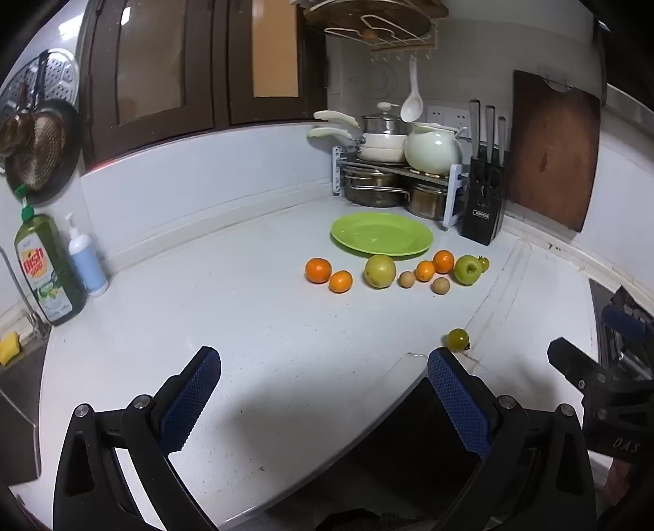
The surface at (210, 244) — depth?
Around 54.2 cm
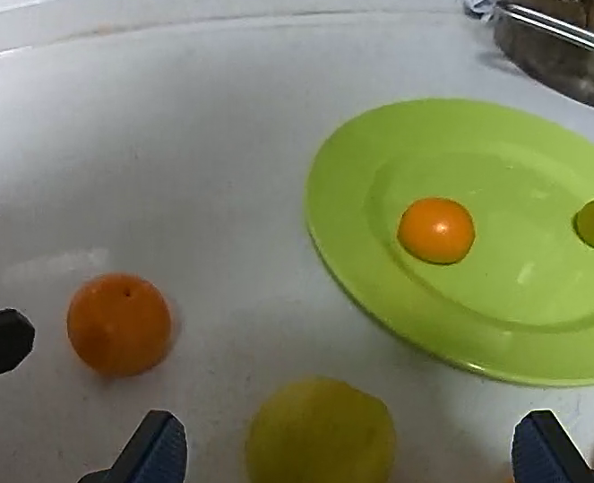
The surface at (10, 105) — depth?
Around 37.4 cm
